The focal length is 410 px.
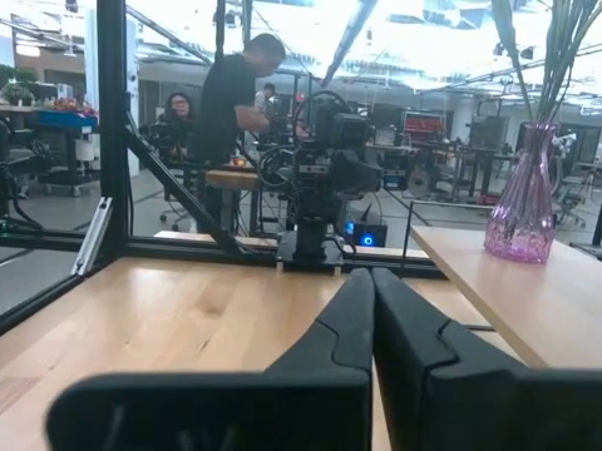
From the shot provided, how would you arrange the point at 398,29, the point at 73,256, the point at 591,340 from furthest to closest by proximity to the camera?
the point at 398,29 > the point at 73,256 > the point at 591,340

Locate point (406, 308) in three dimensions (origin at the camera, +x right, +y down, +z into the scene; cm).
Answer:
(2.1, 1.6, 7.9)

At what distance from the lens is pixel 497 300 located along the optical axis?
0.30 metres

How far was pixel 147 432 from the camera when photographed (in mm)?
37

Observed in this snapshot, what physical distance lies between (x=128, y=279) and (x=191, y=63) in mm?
4111

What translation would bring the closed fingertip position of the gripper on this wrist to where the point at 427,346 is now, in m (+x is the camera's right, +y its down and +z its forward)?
(0.000, 0.001, -0.043)

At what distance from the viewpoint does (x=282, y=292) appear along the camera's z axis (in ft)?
2.12

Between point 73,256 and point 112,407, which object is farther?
point 73,256

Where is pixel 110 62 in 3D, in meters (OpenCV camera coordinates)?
(-0.314, -0.272, 0.707)

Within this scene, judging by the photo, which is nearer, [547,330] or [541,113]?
[547,330]

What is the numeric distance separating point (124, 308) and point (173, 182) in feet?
0.86

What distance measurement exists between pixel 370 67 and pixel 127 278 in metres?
4.08

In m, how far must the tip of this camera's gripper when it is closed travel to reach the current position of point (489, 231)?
0.37

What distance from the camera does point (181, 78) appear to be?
4.32m

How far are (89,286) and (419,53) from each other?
430.0 cm

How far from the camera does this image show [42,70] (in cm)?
441.3

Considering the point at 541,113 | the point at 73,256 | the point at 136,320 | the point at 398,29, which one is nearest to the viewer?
the point at 541,113

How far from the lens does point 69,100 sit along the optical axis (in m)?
4.21

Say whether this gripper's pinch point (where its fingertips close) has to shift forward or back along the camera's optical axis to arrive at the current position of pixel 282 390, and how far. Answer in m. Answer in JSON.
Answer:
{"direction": "back", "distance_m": 0.073}

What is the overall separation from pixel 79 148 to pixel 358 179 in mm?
4273

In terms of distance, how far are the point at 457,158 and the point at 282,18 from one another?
7.609 ft

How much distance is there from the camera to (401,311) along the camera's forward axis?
7.8cm

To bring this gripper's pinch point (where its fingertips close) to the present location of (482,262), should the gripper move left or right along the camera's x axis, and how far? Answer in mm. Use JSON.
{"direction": "right", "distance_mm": 158}

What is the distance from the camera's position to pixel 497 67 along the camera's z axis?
162.26 inches

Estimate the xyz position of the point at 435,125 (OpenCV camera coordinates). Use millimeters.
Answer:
(1452, -1071, 4271)

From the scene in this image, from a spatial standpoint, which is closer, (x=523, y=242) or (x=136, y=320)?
(x=523, y=242)

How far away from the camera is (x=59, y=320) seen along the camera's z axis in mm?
530
